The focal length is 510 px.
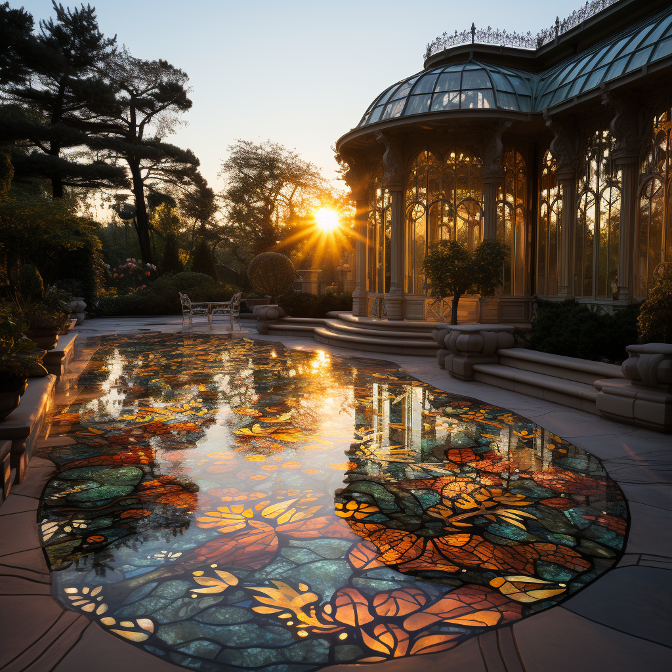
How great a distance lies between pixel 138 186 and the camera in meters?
27.5

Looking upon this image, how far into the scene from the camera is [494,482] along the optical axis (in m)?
3.64

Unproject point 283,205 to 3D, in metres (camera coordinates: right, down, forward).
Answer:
(-3.59, -9.01, 35.09)

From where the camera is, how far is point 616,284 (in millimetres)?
8914

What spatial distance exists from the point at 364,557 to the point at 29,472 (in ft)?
8.80

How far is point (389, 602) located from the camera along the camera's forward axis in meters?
2.24

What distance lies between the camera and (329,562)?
101 inches

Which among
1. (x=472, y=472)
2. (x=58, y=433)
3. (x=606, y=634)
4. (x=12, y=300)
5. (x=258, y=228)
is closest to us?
(x=606, y=634)

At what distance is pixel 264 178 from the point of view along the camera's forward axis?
34281 millimetres

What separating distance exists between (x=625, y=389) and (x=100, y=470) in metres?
4.75

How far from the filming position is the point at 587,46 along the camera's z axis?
443 inches

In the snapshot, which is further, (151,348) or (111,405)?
(151,348)

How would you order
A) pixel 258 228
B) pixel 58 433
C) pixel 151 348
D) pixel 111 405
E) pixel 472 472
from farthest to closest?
1. pixel 258 228
2. pixel 151 348
3. pixel 111 405
4. pixel 58 433
5. pixel 472 472

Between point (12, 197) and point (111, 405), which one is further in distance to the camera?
point (12, 197)

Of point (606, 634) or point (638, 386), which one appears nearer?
point (606, 634)

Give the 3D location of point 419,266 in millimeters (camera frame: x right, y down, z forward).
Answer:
(1992, -1648, 12133)

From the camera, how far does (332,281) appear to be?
30703 mm

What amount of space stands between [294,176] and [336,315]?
22515 millimetres

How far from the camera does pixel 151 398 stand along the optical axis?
6449mm

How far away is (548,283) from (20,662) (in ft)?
36.3

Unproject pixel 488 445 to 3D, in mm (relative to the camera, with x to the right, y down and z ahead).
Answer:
(1345, 963, 4492)

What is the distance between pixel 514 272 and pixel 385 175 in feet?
12.2

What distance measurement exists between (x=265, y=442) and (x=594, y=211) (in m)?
7.82
